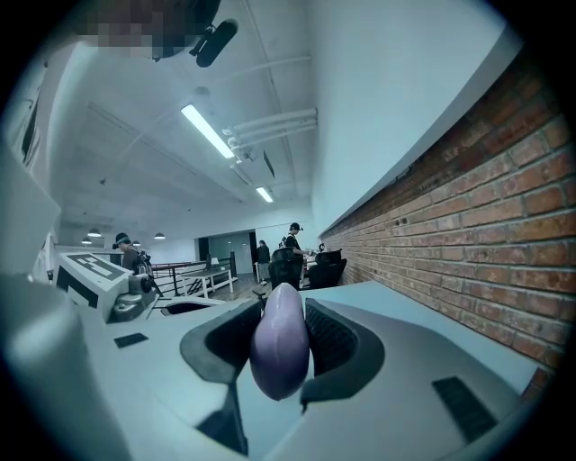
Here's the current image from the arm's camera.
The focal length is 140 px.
From this vantage point, how far off is the spot at 234,261?
(a) 34.5 ft
(b) 16.3 ft
b
Work out how far the spot at 279,205 is from the camera's viewpoint.
(a) 3.5 ft
(b) 16.1 ft
(c) 1.6 ft
(d) 7.5 ft
b
More than 11 ft between the camera and the spot at 314,121?
(a) No
(b) Yes
a
Give me the depth of the spot at 246,155.
(a) 25.6 ft
(b) 7.2 ft
(c) 48.4 ft
(d) 13.6 ft
b
What's nearer the camera in this picture, the spot at 392,160 or the spot at 199,158?
(a) the spot at 199,158
(b) the spot at 392,160
b
What depth would a depth sensor at the camera report for the spot at 330,292?
(a) 3.3 ft
(b) 24.7 ft
(c) 6.5 ft
(d) 12.6 ft
a
